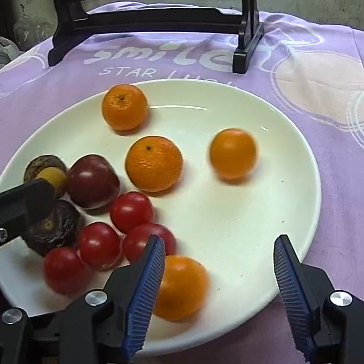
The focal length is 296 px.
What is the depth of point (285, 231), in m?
0.188
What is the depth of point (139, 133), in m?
0.276
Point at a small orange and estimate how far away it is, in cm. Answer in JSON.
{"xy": [233, 154], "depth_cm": 20.9}
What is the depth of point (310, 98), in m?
0.316
